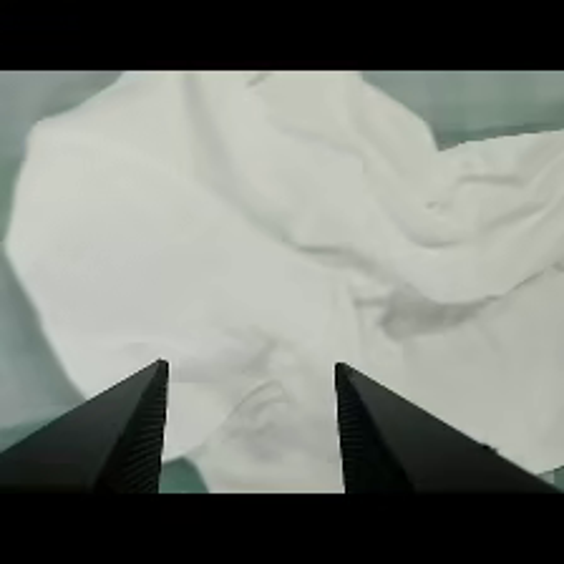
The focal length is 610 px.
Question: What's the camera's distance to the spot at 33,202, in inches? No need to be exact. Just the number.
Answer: 12

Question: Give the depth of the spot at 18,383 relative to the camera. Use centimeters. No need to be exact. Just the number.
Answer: 32

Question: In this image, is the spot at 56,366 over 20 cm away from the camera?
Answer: yes

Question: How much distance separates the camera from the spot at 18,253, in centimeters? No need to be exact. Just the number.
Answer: 30

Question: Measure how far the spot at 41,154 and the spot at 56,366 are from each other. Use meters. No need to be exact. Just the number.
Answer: 0.11

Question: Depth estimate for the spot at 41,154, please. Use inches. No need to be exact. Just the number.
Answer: 12

